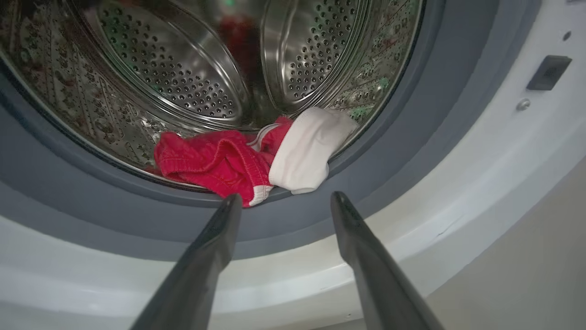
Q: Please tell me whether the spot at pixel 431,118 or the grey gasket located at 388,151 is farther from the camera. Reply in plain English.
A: For the spot at pixel 431,118 versus the grey gasket located at 388,151, the deeper object is the grey gasket located at 388,151.
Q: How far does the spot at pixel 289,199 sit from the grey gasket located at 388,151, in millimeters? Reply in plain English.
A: The grey gasket located at 388,151 and the spot at pixel 289,199 are 104 millimeters apart.
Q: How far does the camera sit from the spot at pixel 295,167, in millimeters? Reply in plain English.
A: Relative to the camera, the spot at pixel 295,167 sits at a depth of 215 millimeters.
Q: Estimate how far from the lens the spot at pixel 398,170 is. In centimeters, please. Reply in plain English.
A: The z-distance from the camera to the spot at pixel 398,170 is 18.3 centimeters.
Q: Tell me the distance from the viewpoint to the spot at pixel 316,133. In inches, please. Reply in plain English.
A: The distance between the lens and the spot at pixel 316,133 is 8.5 inches.
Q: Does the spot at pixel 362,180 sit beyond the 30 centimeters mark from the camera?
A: No
